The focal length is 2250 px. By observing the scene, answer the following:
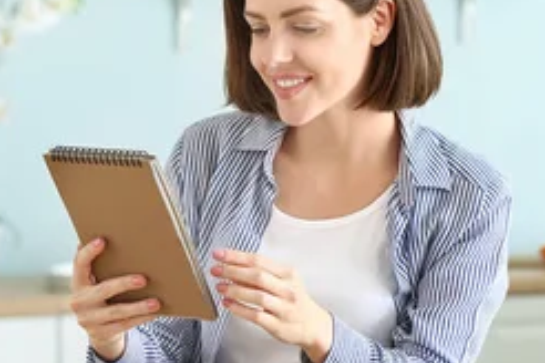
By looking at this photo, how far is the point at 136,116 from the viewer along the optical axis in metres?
5.25

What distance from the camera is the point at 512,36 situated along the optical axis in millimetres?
5492

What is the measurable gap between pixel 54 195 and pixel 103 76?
0.30 metres

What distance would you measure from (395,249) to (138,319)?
350 millimetres

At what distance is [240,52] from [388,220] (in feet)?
0.86

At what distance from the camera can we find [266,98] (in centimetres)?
258

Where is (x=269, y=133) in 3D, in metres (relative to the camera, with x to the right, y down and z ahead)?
(0.00, -0.05, 2.59)

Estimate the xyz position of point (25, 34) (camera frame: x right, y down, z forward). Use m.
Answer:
(-0.57, -0.34, 5.18)

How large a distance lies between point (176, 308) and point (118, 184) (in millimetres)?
148

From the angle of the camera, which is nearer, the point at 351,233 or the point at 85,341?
the point at 351,233

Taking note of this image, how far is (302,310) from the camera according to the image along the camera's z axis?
2.26 metres

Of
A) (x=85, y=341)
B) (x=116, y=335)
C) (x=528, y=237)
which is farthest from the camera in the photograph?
(x=528, y=237)

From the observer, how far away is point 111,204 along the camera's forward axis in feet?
7.29

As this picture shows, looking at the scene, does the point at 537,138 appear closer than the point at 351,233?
No

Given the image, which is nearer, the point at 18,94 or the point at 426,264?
the point at 426,264

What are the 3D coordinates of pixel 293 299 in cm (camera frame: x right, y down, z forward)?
(2, 12, 226)

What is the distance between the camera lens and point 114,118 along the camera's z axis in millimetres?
5233

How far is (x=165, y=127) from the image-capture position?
5.26 m

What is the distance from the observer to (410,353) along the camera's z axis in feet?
7.93

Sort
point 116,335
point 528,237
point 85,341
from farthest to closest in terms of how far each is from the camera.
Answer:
point 528,237 → point 85,341 → point 116,335

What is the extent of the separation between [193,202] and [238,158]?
0.08 metres

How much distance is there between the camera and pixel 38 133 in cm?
521

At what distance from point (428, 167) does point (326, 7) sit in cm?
23
